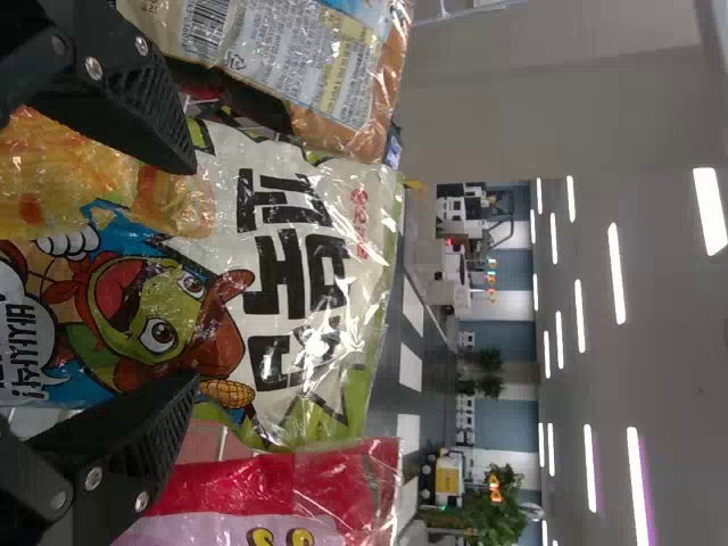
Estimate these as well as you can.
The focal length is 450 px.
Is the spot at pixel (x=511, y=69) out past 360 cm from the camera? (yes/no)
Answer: No
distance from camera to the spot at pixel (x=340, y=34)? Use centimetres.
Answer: ~25.5 cm
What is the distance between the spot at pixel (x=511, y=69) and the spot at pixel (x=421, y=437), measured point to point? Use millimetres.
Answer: ~6007 mm
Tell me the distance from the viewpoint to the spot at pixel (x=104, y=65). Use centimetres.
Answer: ~10.2 cm
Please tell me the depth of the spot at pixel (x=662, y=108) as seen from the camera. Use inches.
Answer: ~65.0 in
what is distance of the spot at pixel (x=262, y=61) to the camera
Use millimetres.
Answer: ~236 mm
